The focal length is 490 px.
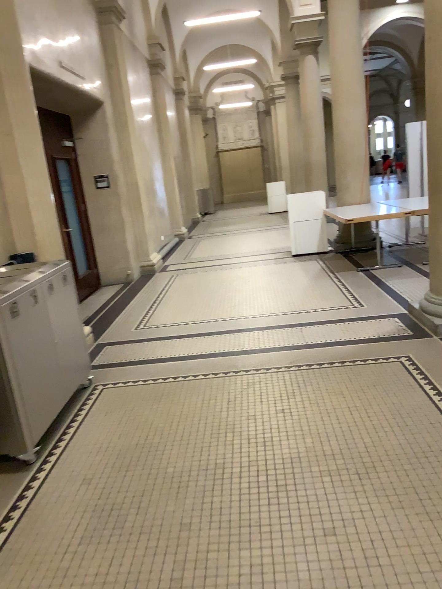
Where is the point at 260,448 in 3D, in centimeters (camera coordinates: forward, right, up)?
(271, 22, -89)

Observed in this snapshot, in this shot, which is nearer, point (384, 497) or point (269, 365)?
point (384, 497)

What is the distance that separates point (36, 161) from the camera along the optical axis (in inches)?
161

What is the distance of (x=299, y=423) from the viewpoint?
115 inches

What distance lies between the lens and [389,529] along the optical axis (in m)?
2.01

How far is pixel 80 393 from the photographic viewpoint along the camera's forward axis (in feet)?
12.1

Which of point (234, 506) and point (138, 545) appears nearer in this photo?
point (138, 545)

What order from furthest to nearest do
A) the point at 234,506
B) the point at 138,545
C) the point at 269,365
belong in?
the point at 269,365 > the point at 234,506 > the point at 138,545

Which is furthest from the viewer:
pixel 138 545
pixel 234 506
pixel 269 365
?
pixel 269 365

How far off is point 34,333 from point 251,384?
1.52 m

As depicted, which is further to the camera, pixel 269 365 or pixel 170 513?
pixel 269 365

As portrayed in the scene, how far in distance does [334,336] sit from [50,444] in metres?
2.44

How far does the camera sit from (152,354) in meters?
4.36

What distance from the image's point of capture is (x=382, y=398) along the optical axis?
3072mm

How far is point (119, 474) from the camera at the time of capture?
2.63m

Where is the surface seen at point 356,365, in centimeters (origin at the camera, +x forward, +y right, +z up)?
(361, 101, -57)

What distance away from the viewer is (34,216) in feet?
13.5

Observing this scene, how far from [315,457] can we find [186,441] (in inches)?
29.8

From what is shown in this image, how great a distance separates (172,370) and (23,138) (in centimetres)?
224

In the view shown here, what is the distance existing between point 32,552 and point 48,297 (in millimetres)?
1581

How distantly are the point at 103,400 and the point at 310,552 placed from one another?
2028mm

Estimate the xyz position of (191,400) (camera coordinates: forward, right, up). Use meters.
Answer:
(3.39, -0.20, -0.78)

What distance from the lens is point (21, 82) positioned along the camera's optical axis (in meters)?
3.98
